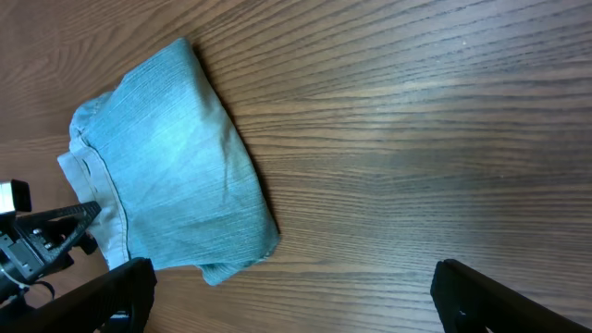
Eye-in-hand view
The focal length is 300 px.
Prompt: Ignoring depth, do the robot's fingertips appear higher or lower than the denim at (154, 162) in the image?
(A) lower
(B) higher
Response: (A)

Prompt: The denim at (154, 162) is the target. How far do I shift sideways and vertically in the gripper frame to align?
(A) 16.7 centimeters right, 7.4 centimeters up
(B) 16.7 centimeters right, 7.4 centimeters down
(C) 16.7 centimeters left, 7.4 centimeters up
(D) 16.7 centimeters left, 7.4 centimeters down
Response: (D)

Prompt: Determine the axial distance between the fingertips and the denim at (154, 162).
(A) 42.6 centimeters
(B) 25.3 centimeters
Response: (B)

